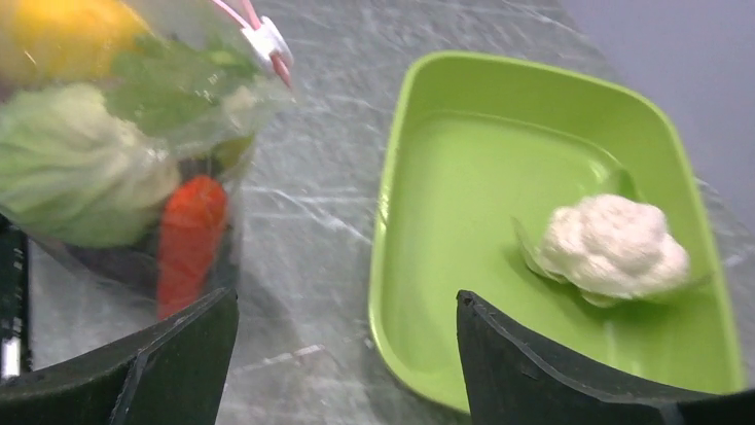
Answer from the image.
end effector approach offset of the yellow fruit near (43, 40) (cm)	15
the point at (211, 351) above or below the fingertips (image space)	below
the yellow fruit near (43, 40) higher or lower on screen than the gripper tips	higher
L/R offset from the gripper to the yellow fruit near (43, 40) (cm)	16 left
